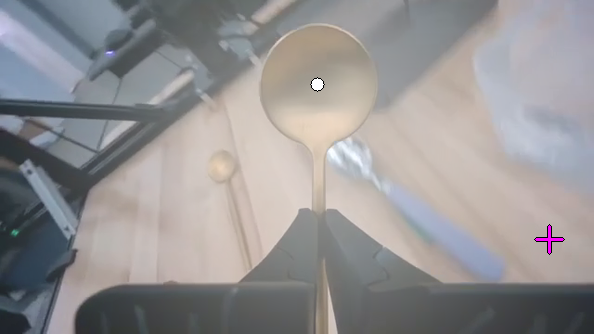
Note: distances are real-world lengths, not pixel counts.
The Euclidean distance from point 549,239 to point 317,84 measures 176 mm.
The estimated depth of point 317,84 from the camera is 104 mm.
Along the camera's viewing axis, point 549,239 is 176 mm out.
